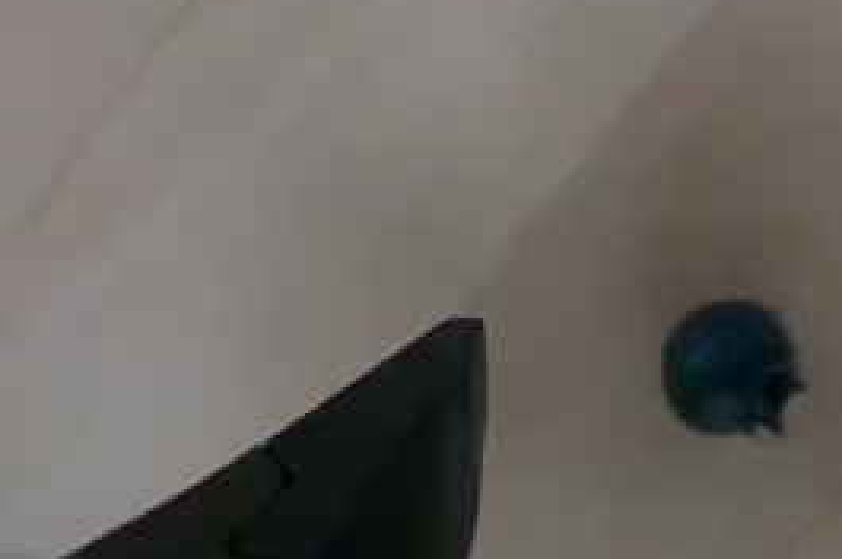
**Question:** Tell me the width of the small dark blue berry at pixel x=732, y=360 in the real world. (in m)
**Answer:** 0.015 meters

